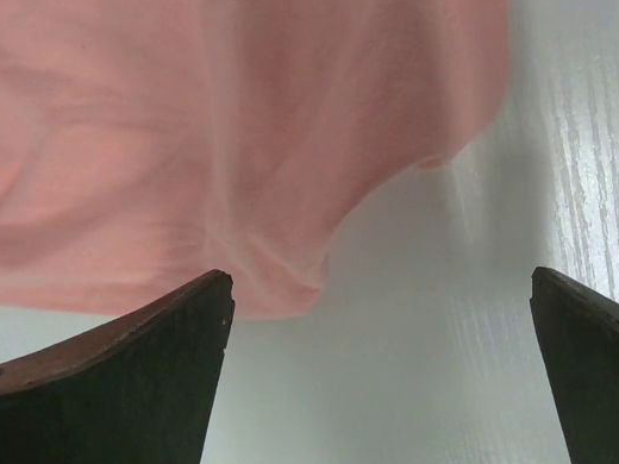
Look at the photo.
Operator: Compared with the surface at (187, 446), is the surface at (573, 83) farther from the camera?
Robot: Yep.
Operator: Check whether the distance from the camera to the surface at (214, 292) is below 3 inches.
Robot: Nope.
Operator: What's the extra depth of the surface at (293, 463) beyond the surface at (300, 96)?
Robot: ~2.8 inches.
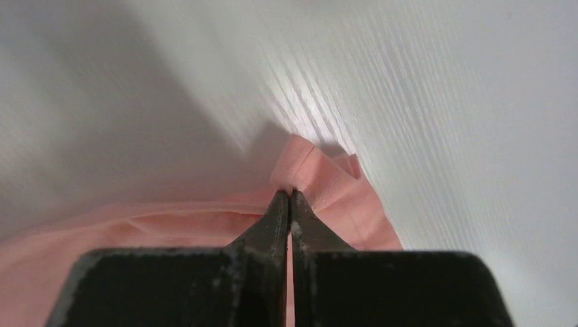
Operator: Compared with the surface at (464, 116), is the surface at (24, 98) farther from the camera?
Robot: Nope.
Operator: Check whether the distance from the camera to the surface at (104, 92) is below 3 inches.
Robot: Nope.
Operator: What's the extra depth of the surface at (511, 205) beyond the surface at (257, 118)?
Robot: ~2.6 inches.
